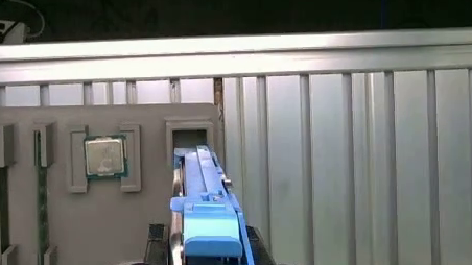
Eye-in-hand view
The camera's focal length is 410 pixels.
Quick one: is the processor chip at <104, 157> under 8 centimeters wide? Yes
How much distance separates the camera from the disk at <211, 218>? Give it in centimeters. 12.7 centimeters
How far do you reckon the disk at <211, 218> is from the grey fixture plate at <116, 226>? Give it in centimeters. 26.8 centimeters
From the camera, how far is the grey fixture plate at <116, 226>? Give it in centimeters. 37.1 centimeters
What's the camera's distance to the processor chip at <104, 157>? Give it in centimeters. 35.7 centimeters
